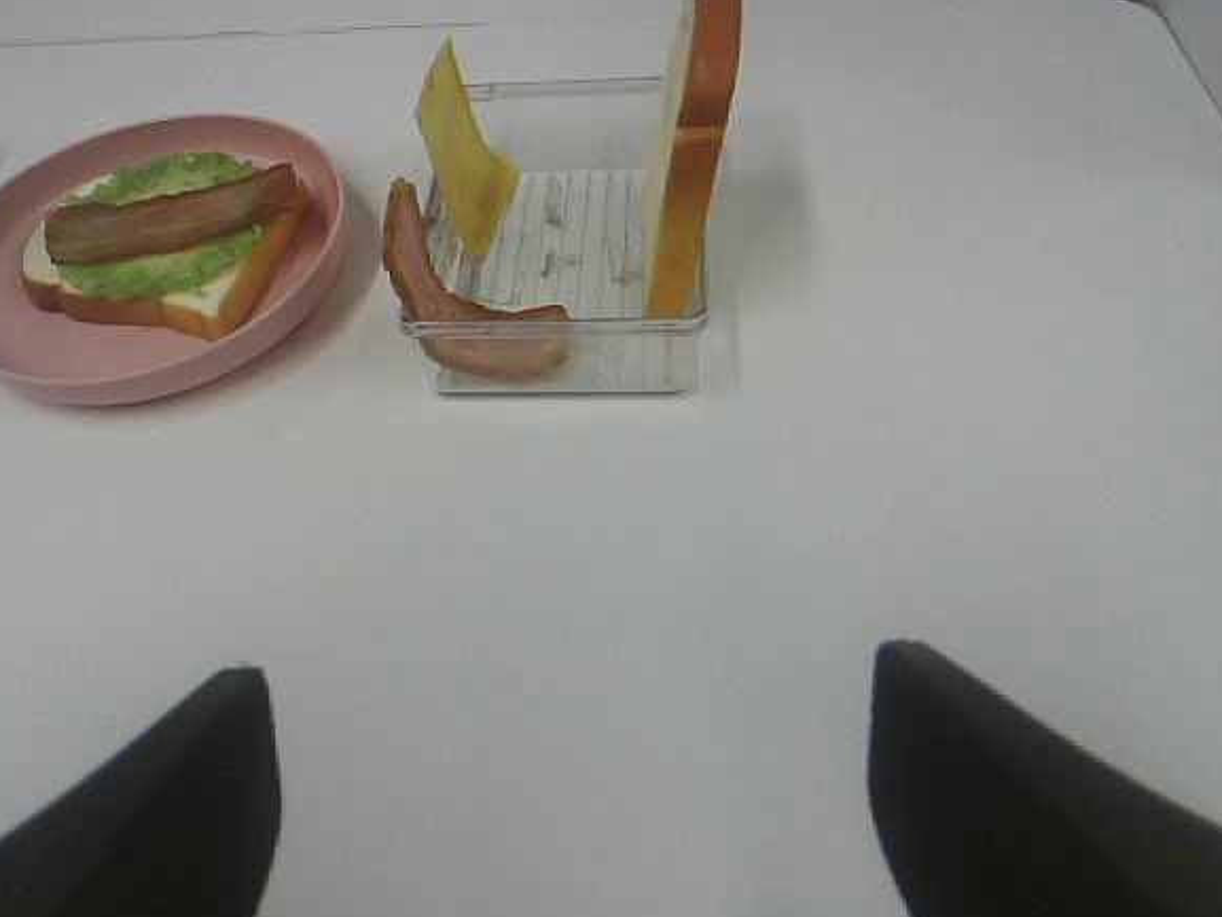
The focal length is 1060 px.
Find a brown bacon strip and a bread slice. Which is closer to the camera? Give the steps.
Brown bacon strip: pixel (83, 231), depth ~ 51.8 cm
Bread slice: pixel (695, 87), depth ~ 41.7 cm
Depths: 41.7 < 51.8
Closer to the camera: bread slice
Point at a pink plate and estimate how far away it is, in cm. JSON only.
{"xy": [60, 358], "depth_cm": 50.7}
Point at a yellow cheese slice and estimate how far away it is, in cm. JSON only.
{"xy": [479, 183], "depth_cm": 54.7}
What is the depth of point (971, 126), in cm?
58.2
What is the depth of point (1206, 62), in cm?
59.3
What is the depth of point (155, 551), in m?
0.437
